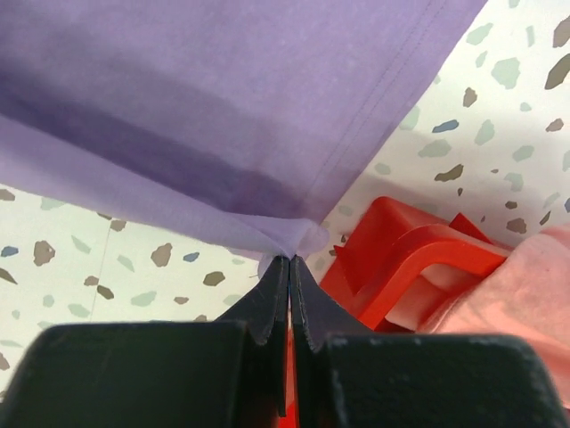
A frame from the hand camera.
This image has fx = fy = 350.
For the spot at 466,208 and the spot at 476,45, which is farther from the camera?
the spot at 466,208

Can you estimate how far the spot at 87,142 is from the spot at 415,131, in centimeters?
18.5 cm

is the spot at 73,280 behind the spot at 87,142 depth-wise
yes

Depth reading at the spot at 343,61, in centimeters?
18.2 cm

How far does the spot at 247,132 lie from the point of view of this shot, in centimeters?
19.5 cm

